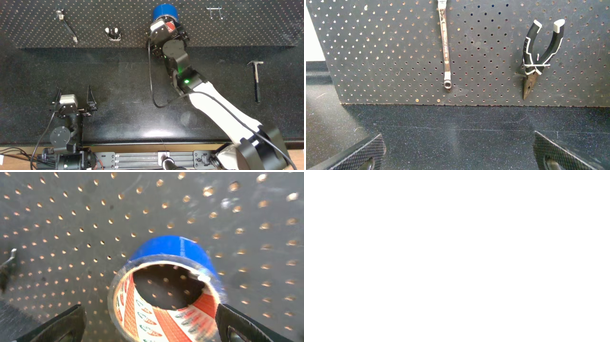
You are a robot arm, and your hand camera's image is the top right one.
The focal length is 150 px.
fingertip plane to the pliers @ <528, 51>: 21 cm
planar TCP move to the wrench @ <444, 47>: 4 cm left and 0 cm up
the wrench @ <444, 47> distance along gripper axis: 24 cm
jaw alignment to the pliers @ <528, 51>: 12 cm right and 1 cm up
